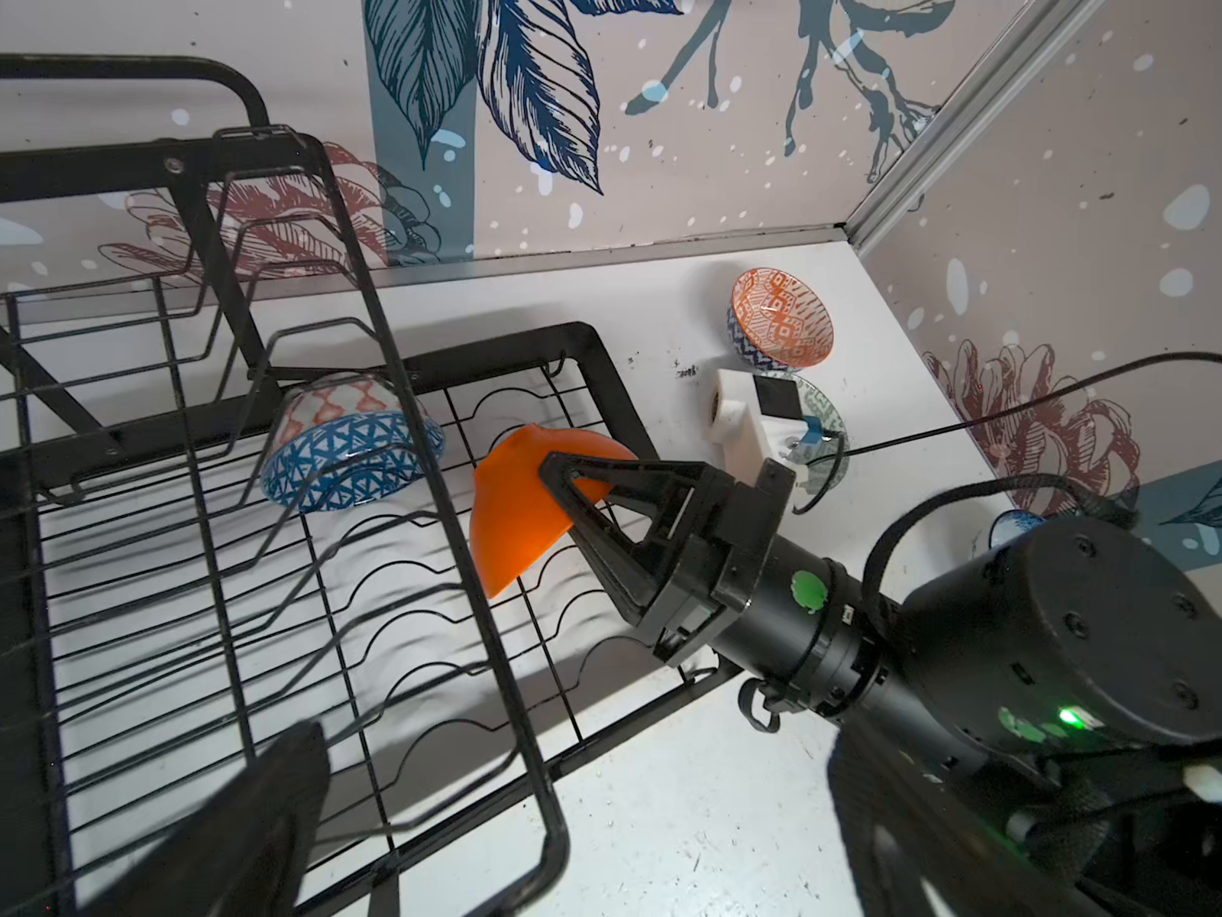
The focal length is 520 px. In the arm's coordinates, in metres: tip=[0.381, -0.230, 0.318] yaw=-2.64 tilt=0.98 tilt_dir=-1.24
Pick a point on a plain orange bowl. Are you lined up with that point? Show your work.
Plain orange bowl: pixel (518, 517)
Going straight down, the gripper lands at: (518, 745)
Error right in the picture ~ 0.011 m
Error up in the picture ~ 0.094 m
Picture right, in the arm's axes = (cos(yaw), sin(yaw)) = (cos(-2.64), sin(-2.64)) = (-0.877, -0.481)
Picture up, in the arm's axes = (-sin(yaw), cos(yaw)) = (0.481, -0.877)
Move = error right * picture right + error up * picture up = 0.011 * (-0.877, -0.481) + 0.094 * (0.481, -0.877) = (0.036, -0.088) m
Target = tip + move = (0.381, -0.230) + (0.036, -0.088) = (0.417, -0.318) m
Length of the move = sqrt(0.036**2 + (-0.088)**2) = 0.095 m
Lined up (within 0.02 m)? 0.095 >= 0.02, so no
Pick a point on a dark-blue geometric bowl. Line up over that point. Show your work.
Dark-blue geometric bowl: pixel (354, 460)
Going straight down, the gripper lands at: (518, 745)
Error right in the picture ~ -0.083 m
Error up in the picture ~ 0.144 m
Picture right, in the arm's axes = (cos(yaw), sin(yaw)) = (cos(-2.64), sin(-2.64)) = (-0.877, -0.481)
Picture up, in the arm's axes = (-sin(yaw), cos(yaw)) = (0.481, -0.877)
Move = error right * picture right + error up * picture up = -0.083 * (-0.877, -0.481) + 0.144 * (0.481, -0.877) = (0.142, -0.086) m
Target = tip + move = (0.381, -0.230) + (0.142, -0.086) = (0.523, -0.316) m
Length of the move = sqrt(0.142**2 + (-0.086)**2) = 0.166 m
Already lined up (within 0.02 m)? 0.166 >= 0.02, so no
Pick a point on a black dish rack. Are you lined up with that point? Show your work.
Black dish rack: pixel (3, 555)
Going straight down, the gripper lands at: (518, 745)
Error right in the picture ~ -0.270 m
Error up in the picture ~ 0.091 m
Picture right, in the arm's axes = (cos(yaw), sin(yaw)) = (cos(-2.64), sin(-2.64)) = (-0.877, -0.481)
Picture up, in the arm's axes = (-sin(yaw), cos(yaw)) = (0.481, -0.877)
Move = error right * picture right + error up * picture up = -0.270 * (-0.877, -0.481) + 0.091 * (0.481, -0.877) = (0.281, 0.050) m
Target = tip + move = (0.381, -0.230) + (0.281, 0.050) = (0.662, -0.180) m
Length of the move = sqrt(0.281**2 + 0.050**2) = 0.285 m
Lined up (within 0.02 m)? 0.285 >= 0.02, so no
